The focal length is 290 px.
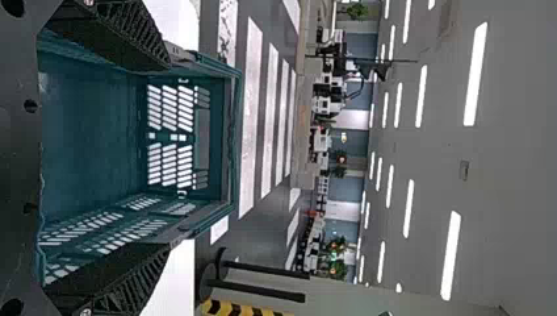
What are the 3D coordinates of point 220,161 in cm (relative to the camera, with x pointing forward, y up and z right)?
(40.9, -0.7, -8.4)

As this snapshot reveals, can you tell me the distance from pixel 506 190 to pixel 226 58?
9.788 ft

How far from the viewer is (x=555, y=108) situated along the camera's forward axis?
2.25m

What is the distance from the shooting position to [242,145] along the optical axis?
316.8cm

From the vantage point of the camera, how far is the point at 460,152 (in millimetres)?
3882

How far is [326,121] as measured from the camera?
10309 millimetres

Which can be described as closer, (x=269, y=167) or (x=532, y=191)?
(x=532, y=191)

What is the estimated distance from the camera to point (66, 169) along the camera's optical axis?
1.029 ft

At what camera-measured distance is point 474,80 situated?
362.4 centimetres

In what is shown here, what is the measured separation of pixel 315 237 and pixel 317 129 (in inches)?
162.95

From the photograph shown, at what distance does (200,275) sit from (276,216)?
3.12m

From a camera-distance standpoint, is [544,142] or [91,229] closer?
[91,229]

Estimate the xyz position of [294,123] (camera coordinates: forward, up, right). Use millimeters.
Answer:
(6669, 784, 380)

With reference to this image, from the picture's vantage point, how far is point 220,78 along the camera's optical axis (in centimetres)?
39.5

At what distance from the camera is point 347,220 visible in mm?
14666

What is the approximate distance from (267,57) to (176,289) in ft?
11.93

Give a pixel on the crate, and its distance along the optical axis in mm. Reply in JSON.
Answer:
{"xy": [91, 132], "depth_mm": 345}

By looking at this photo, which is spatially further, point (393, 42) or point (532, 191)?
point (393, 42)
